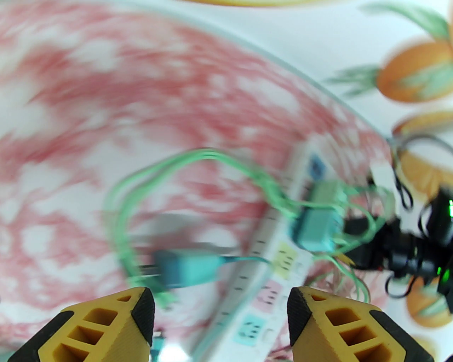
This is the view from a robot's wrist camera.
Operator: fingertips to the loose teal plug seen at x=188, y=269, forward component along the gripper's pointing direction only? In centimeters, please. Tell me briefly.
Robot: 6.1 cm.
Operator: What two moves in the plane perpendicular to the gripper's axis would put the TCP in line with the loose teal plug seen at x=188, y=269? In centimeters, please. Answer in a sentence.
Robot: Go 1.6 cm to the left and 5.2 cm down.
